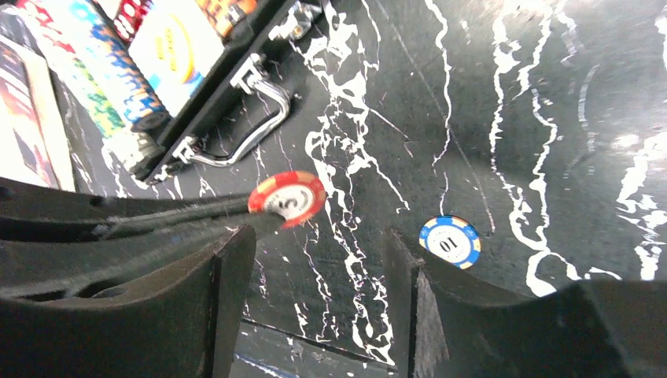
Query: Let's figure out how wide the chip at x=290, y=194 is. (Unit: metres) Tell me briefly.
Result: Just about 0.037m.
